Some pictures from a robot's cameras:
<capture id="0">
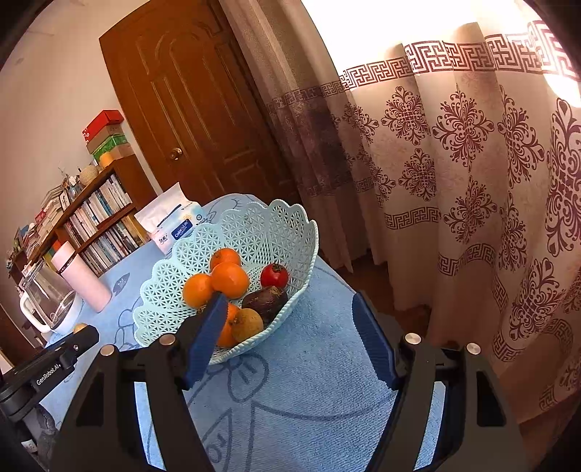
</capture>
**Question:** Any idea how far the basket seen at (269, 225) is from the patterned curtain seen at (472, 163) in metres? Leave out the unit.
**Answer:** 0.360

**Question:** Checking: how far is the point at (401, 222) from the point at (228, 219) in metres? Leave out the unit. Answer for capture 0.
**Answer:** 0.490

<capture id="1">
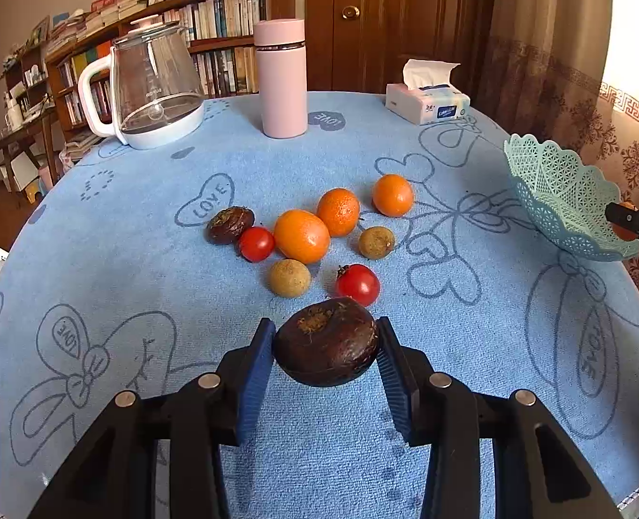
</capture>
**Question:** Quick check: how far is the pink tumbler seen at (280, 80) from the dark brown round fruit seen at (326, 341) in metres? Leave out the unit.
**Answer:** 0.333

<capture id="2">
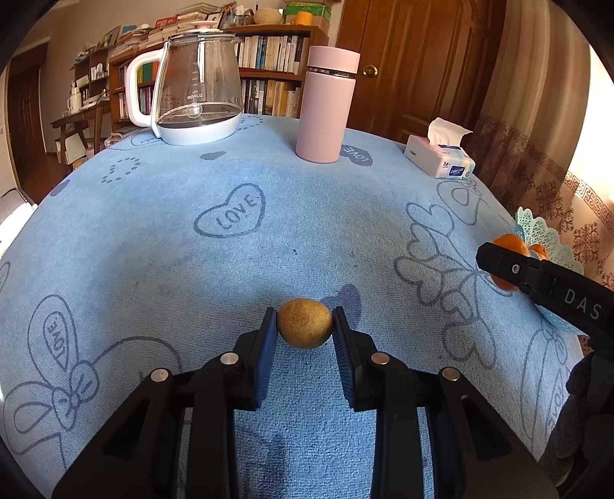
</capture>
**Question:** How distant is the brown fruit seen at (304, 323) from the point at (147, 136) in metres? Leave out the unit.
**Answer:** 0.419

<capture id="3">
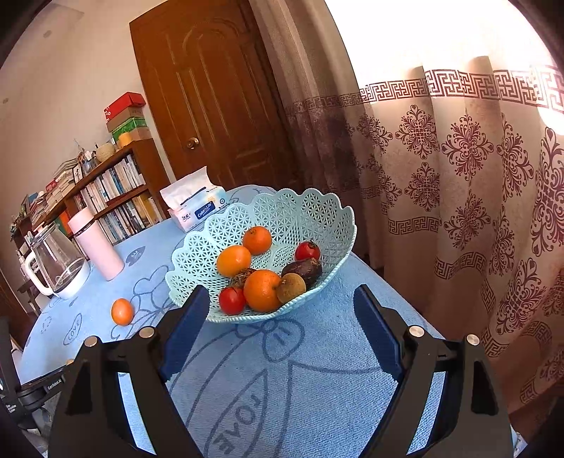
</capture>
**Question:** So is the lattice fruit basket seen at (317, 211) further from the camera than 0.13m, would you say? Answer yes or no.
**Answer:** yes

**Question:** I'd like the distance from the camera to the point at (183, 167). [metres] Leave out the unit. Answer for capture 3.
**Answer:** 1.249

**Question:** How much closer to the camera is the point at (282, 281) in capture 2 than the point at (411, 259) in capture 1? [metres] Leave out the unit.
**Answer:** 0.067

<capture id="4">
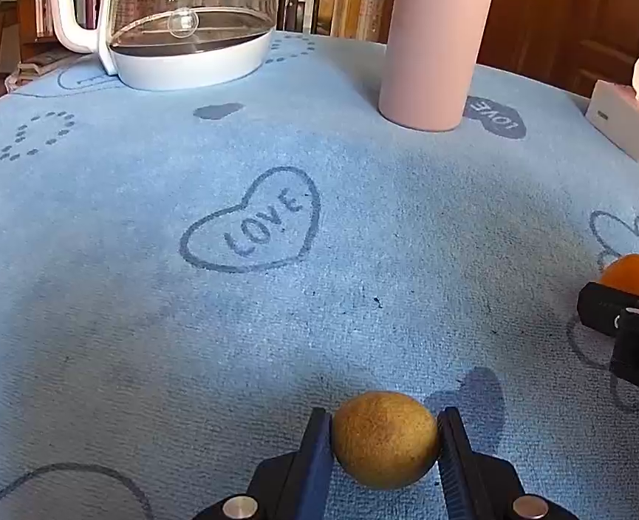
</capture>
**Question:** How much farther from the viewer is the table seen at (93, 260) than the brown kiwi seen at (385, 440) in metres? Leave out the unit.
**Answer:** 0.083

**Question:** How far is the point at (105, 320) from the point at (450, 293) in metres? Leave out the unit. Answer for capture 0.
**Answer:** 0.748

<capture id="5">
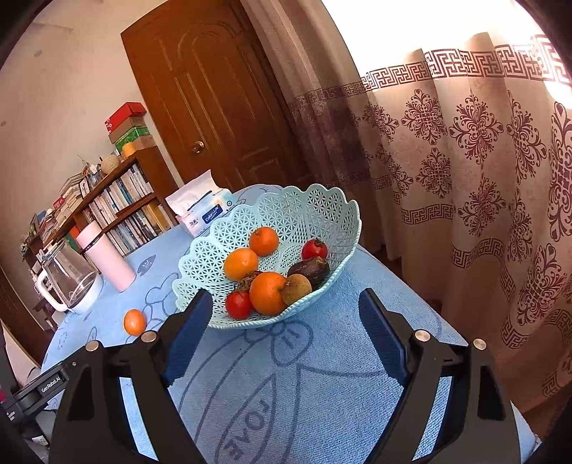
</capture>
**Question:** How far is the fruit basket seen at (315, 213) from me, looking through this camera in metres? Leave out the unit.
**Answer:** 0.283

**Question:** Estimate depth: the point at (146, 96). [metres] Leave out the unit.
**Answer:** 0.988

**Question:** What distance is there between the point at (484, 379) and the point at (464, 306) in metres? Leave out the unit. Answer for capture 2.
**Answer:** 0.068

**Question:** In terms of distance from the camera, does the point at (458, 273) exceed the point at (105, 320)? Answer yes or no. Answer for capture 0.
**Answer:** yes

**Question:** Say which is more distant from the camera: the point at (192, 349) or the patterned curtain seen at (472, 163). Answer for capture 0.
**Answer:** patterned curtain seen at (472, 163)

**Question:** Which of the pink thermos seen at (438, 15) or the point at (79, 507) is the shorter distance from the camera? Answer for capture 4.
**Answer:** point at (79, 507)

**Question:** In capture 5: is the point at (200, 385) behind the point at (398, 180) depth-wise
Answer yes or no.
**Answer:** no

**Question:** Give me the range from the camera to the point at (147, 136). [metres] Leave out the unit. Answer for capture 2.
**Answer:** 0.310

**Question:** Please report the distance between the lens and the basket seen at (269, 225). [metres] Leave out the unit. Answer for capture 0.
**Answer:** 0.277

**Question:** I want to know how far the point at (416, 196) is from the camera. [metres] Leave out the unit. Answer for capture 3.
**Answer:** 0.531

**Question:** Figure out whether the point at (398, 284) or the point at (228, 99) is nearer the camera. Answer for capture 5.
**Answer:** point at (398, 284)

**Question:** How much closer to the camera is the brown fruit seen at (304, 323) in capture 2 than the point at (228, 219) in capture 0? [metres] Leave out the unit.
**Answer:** 0.190

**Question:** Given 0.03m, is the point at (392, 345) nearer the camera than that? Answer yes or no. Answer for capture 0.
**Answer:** no

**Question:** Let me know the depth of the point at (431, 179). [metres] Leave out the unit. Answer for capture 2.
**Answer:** 0.344

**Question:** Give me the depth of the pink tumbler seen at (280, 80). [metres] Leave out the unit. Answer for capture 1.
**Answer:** 0.311

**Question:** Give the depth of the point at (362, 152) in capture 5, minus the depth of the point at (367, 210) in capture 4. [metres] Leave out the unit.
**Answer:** 0.609

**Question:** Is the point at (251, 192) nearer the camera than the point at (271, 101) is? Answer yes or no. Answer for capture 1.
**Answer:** yes

